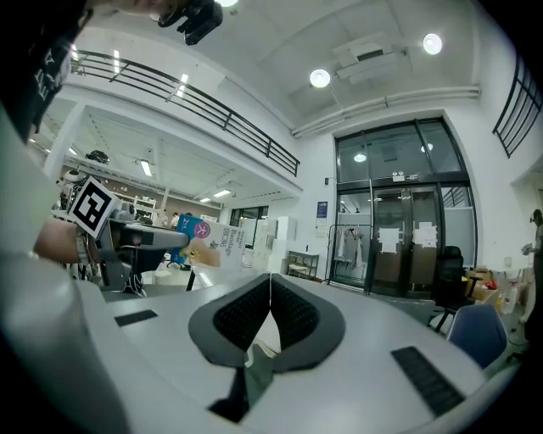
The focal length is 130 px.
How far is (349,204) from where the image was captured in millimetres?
3095

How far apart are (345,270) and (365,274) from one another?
1.582 feet

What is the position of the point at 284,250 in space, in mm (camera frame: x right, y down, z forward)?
(326, 964, 3286)

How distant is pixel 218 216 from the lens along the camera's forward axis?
6.644 m

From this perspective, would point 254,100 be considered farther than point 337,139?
No

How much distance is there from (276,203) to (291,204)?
2.269 ft

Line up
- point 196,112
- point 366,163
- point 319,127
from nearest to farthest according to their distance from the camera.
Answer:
1. point 196,112
2. point 366,163
3. point 319,127

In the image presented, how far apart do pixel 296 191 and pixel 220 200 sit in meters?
3.895

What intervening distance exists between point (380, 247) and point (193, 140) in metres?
4.250

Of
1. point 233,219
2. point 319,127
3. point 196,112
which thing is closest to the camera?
point 196,112

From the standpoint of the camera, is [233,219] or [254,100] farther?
[233,219]

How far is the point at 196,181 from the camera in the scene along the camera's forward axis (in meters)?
4.078

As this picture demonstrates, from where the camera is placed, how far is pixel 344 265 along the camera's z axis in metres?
2.851

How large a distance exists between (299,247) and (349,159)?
296.5 cm

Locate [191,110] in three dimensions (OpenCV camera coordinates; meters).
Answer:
(-1.584, -2.026, 1.860)

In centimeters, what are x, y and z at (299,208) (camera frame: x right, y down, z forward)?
(83.0, -14.7, 379.4)

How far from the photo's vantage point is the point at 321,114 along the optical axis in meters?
3.825

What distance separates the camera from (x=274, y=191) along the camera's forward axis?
14.161 ft

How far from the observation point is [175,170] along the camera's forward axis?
3.330 m

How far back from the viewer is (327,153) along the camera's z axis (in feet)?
11.503

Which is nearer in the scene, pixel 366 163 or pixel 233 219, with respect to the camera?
pixel 366 163

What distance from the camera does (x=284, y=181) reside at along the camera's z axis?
3.311 metres

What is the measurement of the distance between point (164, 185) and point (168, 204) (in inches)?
40.88
